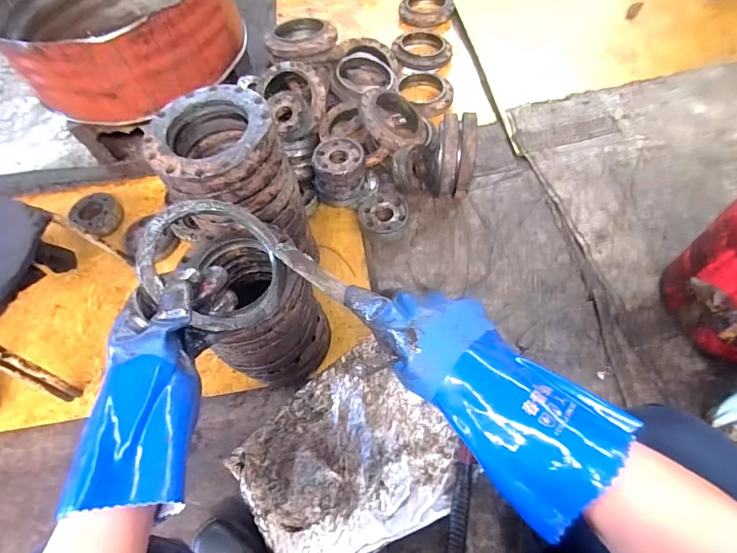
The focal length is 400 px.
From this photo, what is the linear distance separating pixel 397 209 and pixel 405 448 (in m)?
0.537

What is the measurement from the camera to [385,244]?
96.5 cm

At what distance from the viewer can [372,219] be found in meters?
0.960

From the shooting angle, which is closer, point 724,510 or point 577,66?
point 724,510

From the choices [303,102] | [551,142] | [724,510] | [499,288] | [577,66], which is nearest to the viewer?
[724,510]

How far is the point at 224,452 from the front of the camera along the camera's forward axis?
0.790 meters

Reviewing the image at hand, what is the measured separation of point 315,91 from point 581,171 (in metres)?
0.712

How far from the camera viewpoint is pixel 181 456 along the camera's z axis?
33.2cm

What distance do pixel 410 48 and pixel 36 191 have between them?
1.199m

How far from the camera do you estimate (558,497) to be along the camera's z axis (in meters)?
0.268

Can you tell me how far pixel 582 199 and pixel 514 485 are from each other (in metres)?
0.888

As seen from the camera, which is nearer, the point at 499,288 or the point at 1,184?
the point at 499,288

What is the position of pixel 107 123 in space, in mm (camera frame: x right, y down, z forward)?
(-629, -368, 967)

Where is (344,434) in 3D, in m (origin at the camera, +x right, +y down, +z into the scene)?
(-0.046, 0.296, 0.754)

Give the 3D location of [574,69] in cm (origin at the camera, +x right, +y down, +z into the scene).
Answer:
(72.7, -72.9, 141.5)

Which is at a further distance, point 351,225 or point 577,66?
point 577,66

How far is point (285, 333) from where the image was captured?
63.1 centimetres

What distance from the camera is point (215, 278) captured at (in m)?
0.420

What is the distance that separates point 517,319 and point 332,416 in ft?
1.412

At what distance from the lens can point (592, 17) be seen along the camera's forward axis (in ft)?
5.047

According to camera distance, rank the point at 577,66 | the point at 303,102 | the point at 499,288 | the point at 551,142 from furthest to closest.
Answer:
the point at 577,66 > the point at 551,142 > the point at 303,102 > the point at 499,288

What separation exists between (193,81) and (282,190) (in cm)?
47.3

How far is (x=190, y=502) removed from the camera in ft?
2.494
